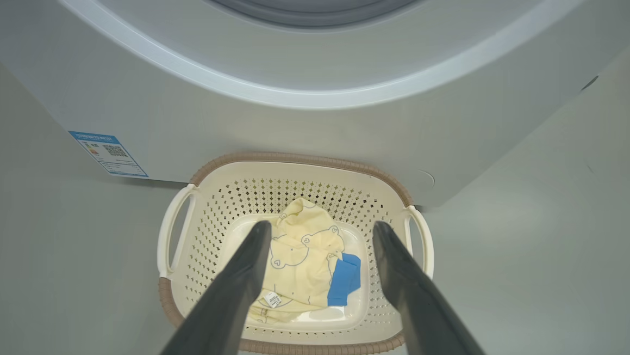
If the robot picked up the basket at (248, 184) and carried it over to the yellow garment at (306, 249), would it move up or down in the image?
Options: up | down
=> down
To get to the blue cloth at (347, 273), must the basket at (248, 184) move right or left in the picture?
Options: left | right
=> right
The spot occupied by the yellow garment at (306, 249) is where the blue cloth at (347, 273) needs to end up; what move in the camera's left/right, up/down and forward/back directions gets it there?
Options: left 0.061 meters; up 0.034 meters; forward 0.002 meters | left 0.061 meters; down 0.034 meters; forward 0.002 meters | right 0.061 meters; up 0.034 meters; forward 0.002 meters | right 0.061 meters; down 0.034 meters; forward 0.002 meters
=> left 0.061 meters; up 0.034 meters; forward 0.002 meters
